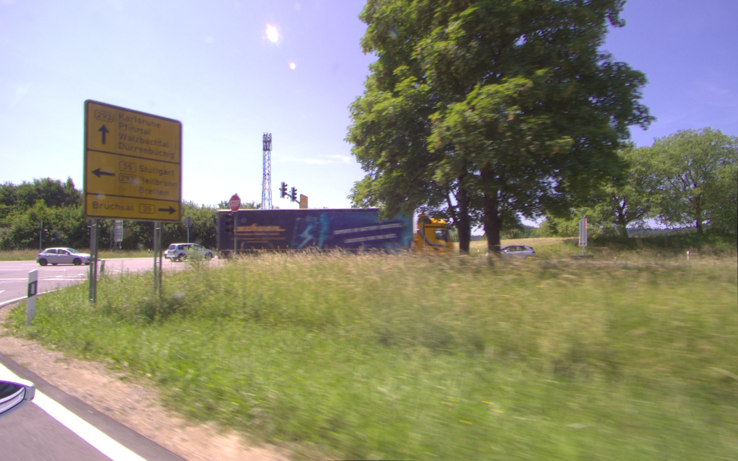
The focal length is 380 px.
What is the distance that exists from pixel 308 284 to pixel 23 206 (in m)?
73.7

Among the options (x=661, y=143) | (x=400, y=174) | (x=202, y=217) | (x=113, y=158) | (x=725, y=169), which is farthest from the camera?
(x=202, y=217)

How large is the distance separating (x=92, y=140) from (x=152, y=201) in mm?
1689

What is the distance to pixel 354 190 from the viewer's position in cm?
1981

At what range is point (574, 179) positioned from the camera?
9.66 meters

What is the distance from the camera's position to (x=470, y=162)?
389 inches

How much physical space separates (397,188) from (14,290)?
1323cm

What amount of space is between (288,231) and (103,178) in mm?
17753

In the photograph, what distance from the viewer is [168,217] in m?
9.31

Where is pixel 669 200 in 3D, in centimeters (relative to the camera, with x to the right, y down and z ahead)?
(3174, -381, 4000)

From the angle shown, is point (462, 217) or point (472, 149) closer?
point (472, 149)

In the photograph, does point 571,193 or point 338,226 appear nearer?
point 571,193

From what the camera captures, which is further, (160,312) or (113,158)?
(113,158)

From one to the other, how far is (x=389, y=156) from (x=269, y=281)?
20.2 ft

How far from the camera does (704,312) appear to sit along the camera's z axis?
4.61 m

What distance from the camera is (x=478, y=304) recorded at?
6011 mm

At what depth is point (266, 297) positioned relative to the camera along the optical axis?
7.69m

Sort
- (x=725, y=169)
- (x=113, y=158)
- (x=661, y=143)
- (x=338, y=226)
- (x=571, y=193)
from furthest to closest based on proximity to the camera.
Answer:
(x=661, y=143) > (x=725, y=169) > (x=338, y=226) > (x=571, y=193) > (x=113, y=158)

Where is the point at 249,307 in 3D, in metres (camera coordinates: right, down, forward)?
(-2.42, 1.36, 7.62)

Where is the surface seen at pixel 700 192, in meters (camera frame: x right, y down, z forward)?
(34.97, -4.60, 39.89)

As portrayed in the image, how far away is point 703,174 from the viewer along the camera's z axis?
42.2m

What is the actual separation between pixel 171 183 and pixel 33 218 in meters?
64.0

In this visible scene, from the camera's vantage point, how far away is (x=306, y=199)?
131 ft
